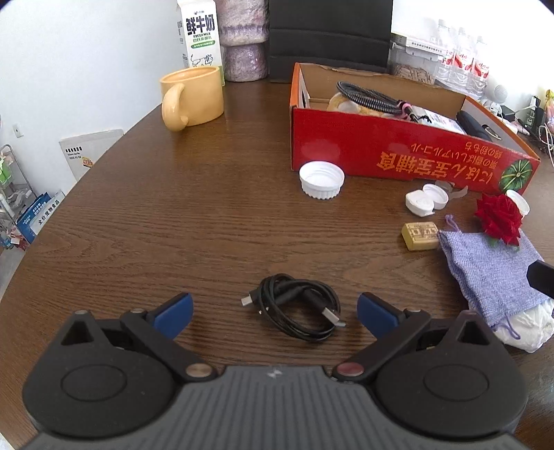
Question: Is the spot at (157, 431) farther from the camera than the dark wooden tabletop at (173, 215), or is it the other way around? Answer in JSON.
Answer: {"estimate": "dark wooden tabletop at (173, 215)"}

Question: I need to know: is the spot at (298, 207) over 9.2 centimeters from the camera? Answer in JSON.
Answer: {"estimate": true}

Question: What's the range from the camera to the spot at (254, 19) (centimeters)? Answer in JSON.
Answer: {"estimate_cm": 40.1}

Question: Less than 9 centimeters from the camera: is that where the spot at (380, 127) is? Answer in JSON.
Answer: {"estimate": false}

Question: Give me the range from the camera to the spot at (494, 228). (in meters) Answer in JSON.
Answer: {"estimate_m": 0.175}

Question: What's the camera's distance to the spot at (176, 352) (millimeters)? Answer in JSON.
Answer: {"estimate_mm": 66}

